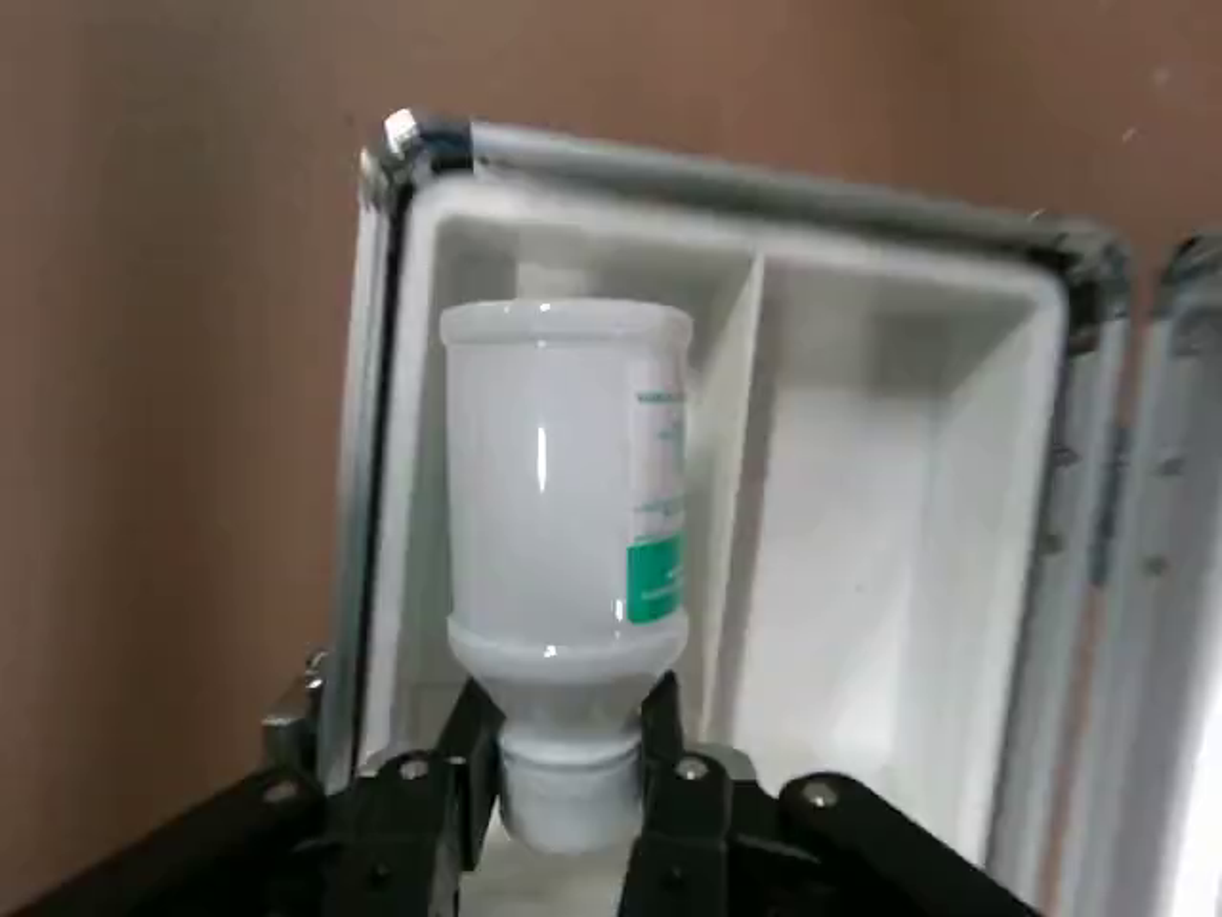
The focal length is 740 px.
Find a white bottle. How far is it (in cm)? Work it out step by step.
Pixel: (556, 459)
Endpoints: (566, 298), (566, 851)
Apparent size = 851 − 298 = 553 px
Actual size ≈ 9.8 cm
Distance = focal length × actual size / apparent size = 740 × 9.8 / 553 = 13.1 cm
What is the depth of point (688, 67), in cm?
25.6
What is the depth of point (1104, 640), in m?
0.16
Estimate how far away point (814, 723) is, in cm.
19.6
